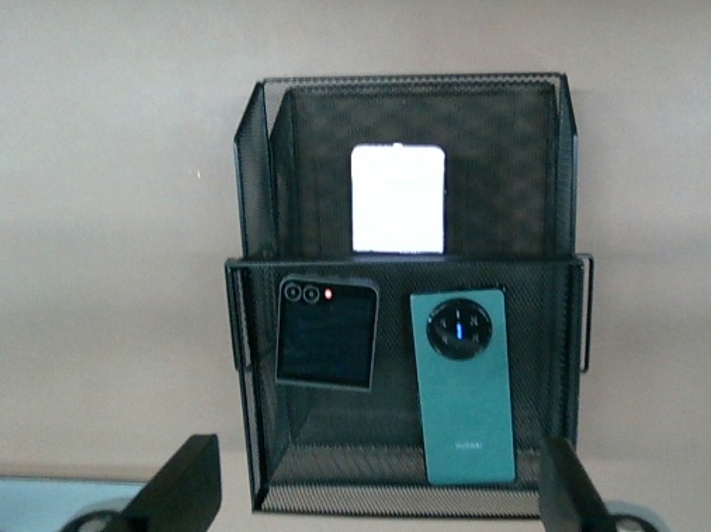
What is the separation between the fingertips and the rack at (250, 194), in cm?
approximately 29.3 centimetres
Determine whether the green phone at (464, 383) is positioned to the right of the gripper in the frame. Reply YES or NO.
YES
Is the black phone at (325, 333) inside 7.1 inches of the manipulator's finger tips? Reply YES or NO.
NO
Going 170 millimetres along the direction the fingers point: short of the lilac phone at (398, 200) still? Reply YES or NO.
YES
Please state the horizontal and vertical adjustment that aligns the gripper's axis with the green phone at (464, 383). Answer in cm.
right 4.5 centimetres, down 6.4 centimetres
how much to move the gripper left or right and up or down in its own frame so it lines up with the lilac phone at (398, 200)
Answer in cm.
left 0.7 centimetres, up 6.9 centimetres
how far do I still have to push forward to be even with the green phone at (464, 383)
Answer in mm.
approximately 232 millimetres
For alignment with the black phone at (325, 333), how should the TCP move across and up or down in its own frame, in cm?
left 5.8 centimetres, down 2.7 centimetres
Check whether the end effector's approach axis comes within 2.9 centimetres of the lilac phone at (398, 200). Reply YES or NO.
NO
